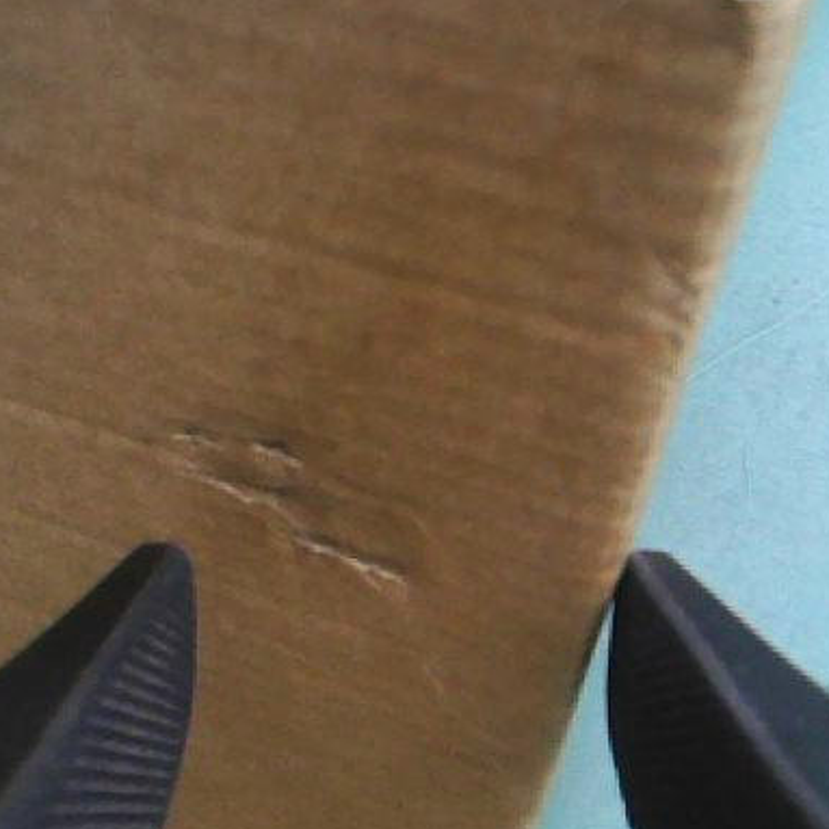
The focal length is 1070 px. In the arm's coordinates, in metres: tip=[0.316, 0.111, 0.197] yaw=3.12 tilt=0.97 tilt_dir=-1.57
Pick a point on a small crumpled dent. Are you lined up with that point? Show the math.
Small crumpled dent: pixel (271, 488)
Going straight down, the gripper lands at: (401, 647)
Offset right in the picture ≈ -0.015 m
Offset up in the picture ≈ 0.013 m
Picture right, in the arm's axes = (cos(yaw), sin(yaw)) = (cos(3.12), sin(3.12)) = (-1.000, 0.022)
Picture up, in the arm's axes = (-sin(yaw), cos(yaw)) = (-0.022, -1.000)
Move = offset right × picture right + offset up × picture up = -0.015 × (-1.000, 0.022) + 0.013 × (-0.022, -1.000) = (0.015, -0.013) m
New position = tip + move = (0.316, 0.111) + (0.015, -0.013) = (0.331, 0.098) m
Length of the move = √(0.015² + (-0.013)²) = 0.01985 m
Lined up (within 0.02 m)? 0.01985 < 0.02, so yes
